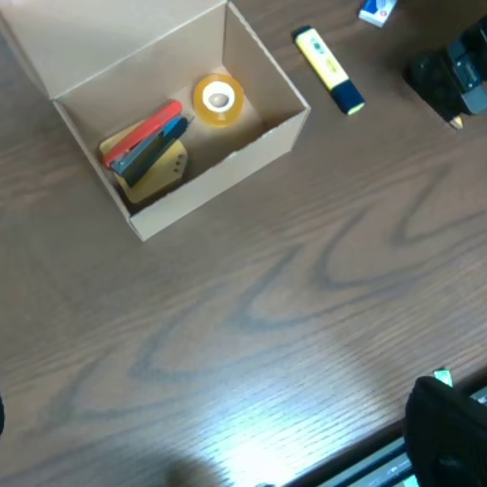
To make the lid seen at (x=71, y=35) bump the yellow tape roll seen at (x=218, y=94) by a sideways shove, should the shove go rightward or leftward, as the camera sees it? Rightward.
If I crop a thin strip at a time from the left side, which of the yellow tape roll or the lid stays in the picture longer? The yellow tape roll.
